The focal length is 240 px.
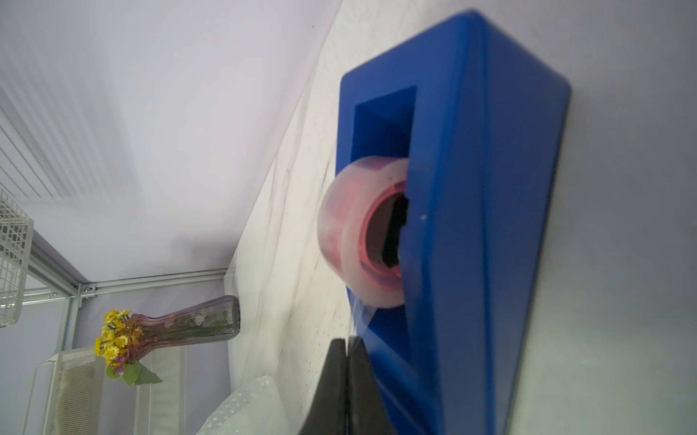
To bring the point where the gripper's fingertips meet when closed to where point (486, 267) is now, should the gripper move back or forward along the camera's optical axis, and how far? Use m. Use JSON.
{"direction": "back", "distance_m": 0.019}

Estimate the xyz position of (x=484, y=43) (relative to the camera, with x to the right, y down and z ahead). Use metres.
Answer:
(0.035, -0.039, 0.060)

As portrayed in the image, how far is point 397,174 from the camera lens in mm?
73

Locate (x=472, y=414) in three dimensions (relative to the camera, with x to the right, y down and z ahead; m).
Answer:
(0.047, 0.069, 0.090)

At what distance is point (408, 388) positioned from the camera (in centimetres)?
9.1

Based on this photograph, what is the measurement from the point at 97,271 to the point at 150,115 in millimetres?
623

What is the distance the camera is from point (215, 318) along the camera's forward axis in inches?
23.75

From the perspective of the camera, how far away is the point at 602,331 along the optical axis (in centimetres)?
8.4

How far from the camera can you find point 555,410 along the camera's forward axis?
0.09 m

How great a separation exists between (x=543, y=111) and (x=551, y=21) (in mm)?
44

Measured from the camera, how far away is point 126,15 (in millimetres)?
226

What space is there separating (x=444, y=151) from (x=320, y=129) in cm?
21.3

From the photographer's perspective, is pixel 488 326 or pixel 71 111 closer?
pixel 488 326

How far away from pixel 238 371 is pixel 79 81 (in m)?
0.66

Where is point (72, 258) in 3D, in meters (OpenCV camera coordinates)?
(-0.643, 0.100, 0.578)

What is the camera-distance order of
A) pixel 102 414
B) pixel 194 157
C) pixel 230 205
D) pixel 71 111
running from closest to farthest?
pixel 71 111 < pixel 194 157 < pixel 230 205 < pixel 102 414

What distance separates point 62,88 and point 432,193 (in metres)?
0.41

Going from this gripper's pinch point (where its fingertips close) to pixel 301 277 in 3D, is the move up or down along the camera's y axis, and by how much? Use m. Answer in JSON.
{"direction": "down", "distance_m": 0.023}

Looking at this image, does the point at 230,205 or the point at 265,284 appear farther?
the point at 230,205

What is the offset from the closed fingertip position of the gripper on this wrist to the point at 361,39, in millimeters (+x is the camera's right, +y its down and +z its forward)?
(14, -184, 105)

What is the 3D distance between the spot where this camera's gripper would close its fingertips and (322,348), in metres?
0.18

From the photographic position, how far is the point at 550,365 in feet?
0.31

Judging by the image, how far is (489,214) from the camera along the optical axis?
7.3cm

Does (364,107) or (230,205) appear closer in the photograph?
(364,107)

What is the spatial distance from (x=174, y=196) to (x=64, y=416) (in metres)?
0.53

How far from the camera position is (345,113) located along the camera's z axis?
9.9 cm

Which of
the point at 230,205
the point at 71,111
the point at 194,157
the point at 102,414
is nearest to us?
the point at 71,111
